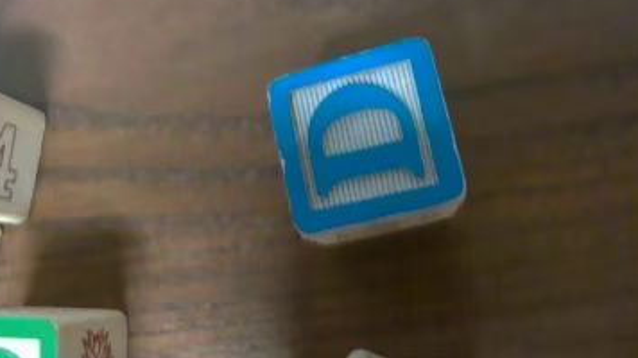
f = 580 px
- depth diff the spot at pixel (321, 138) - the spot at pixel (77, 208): -38 mm
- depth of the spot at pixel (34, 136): 145 mm
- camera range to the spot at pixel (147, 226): 140 mm
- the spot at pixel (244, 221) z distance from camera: 137 mm
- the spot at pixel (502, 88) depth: 133 mm
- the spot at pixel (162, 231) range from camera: 139 mm
